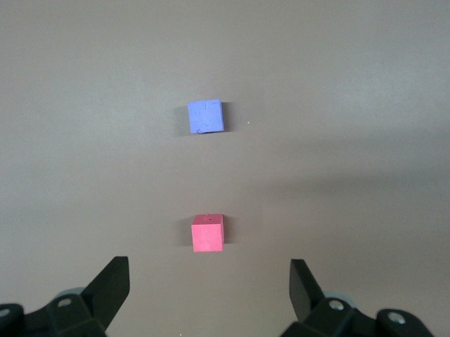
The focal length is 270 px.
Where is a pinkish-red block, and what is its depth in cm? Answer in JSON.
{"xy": [207, 226], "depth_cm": 54.9}
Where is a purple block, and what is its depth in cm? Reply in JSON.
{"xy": [205, 112], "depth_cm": 51.3}
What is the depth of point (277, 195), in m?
0.59
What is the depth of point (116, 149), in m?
0.59
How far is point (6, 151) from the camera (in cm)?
59.4
